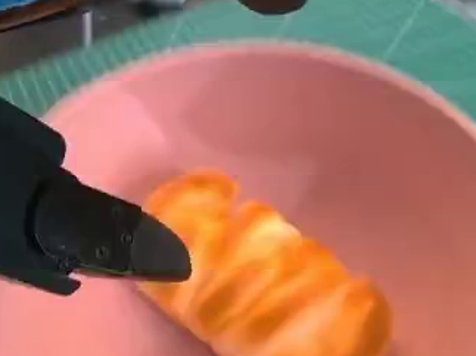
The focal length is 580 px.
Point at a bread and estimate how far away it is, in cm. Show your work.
Pixel: (276, 297)
Opposite edges: (212, 350), (301, 232)
Size in pixels = √((301 - 212)² + (350 - 232)²) = 148 px
Actual size ≈ 5.8 cm
Distance = focal length · actual size / size in pixels = 580 · 5.8 / 148 = 22.7 cm
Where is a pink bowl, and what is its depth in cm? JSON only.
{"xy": [460, 203], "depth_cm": 22.2}
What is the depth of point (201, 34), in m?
0.43
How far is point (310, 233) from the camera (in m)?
0.27
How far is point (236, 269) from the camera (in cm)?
22.3
